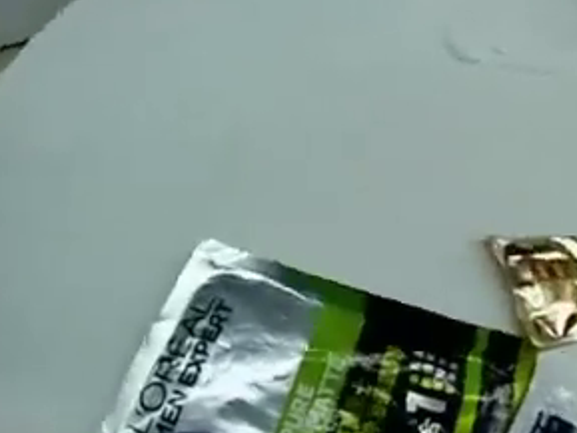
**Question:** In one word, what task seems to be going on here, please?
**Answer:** Sorting

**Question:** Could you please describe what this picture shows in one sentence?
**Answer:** A silver, green and black L'Oréal Men Expert packet lies on a pale grey-white surface, with a shiny gold wrapper and part of another item at the right edge.

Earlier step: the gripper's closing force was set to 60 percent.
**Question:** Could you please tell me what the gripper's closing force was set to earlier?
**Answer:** The gripper's closing force was set to 60 percent.

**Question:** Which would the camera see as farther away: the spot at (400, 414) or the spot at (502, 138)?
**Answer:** The spot at (502, 138).

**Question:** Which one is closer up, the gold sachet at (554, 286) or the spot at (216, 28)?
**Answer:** The gold sachet at (554, 286).

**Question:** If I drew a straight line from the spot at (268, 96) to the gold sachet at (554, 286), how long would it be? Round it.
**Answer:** 8 inches.

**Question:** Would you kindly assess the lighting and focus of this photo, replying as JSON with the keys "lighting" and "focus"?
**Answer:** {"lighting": "dim, with bright reflections on the shiny packaging", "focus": "somewhat blurry"}

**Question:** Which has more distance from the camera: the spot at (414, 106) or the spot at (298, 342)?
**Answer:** The spot at (414, 106).

